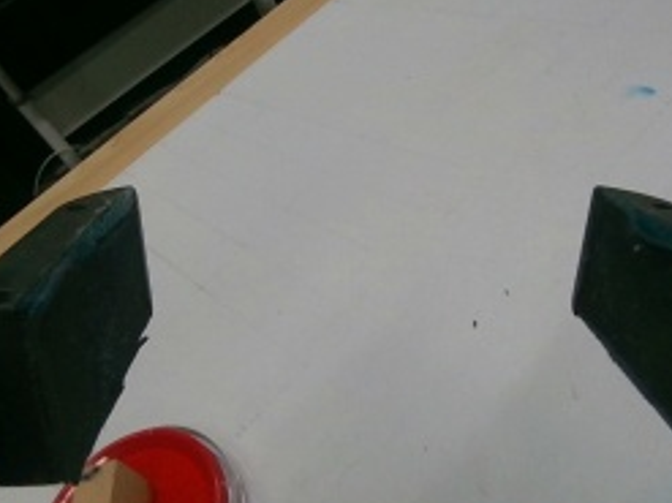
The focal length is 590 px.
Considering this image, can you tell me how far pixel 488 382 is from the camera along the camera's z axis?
0.666 ft

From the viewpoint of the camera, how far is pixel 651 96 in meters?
0.267

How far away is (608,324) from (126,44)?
1.715 metres

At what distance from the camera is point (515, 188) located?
0.259 metres

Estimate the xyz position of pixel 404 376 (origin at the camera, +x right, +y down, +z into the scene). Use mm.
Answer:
(25, 46, 217)

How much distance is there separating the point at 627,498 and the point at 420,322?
0.092 m

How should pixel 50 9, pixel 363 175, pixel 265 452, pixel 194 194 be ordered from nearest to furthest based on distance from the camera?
pixel 265 452
pixel 363 175
pixel 194 194
pixel 50 9

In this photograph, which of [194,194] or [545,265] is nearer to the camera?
[545,265]

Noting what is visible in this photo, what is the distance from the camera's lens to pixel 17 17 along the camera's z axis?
56.16 inches

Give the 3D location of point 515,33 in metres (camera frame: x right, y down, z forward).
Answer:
(0.103, -0.124, 0.340)

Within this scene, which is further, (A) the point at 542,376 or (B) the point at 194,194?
(B) the point at 194,194

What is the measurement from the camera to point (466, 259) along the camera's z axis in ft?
0.795

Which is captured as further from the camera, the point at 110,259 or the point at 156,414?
the point at 156,414

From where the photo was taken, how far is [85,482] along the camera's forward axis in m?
0.188

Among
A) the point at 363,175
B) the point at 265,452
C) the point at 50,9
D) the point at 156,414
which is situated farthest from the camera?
the point at 50,9

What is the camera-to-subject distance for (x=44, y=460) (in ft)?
0.244

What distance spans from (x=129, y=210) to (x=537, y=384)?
149 mm

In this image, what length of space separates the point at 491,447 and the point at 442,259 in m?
0.084

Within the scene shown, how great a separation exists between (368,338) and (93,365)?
157 millimetres

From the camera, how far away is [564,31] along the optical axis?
32.4cm

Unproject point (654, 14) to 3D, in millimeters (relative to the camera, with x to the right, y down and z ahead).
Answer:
(164, -122, 306)

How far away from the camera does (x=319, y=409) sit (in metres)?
0.220

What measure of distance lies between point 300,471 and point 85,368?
139 mm
